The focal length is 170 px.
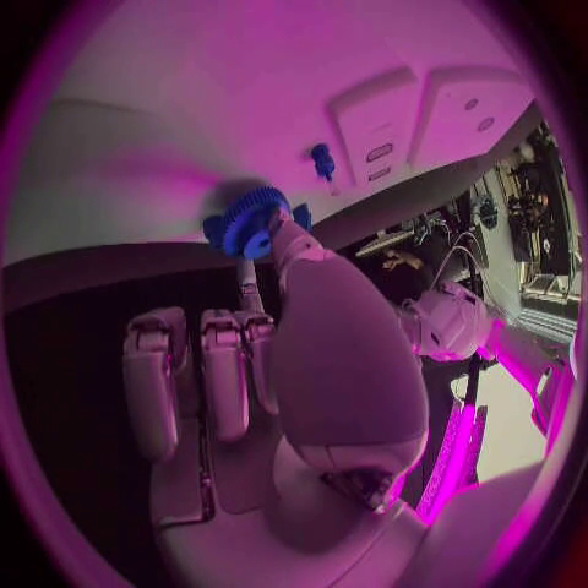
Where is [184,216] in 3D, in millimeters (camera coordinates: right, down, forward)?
(-85, -50, 113)

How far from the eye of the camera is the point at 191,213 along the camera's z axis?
0.115m

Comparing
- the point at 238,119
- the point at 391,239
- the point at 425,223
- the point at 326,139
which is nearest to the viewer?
the point at 238,119

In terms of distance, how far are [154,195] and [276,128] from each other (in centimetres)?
8.2

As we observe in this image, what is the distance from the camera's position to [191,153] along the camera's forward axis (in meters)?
0.068

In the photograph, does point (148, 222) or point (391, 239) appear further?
point (391, 239)

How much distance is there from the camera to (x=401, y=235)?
124.1 cm

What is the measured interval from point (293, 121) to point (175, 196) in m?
0.084

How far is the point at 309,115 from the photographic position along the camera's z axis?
0.072 m

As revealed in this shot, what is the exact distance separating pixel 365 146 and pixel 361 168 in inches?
1.18

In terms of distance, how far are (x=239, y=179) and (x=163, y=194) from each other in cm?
5.3

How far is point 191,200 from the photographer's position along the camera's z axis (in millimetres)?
101

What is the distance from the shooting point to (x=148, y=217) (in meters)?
0.091

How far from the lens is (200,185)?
93 mm

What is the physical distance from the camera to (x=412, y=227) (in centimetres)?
119.1

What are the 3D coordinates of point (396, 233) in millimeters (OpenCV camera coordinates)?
(961, -438, 1275)

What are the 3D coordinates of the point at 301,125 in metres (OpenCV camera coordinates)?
(0.007, -0.079, 0.078)

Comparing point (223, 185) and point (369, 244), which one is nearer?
point (223, 185)

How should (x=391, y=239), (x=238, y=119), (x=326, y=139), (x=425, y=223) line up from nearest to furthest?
(x=238, y=119) → (x=326, y=139) → (x=425, y=223) → (x=391, y=239)

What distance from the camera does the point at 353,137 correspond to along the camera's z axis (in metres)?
0.087

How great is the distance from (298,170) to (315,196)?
5.5 centimetres

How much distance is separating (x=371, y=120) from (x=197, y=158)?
10.5 cm

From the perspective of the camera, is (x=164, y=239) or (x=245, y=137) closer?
(x=245, y=137)
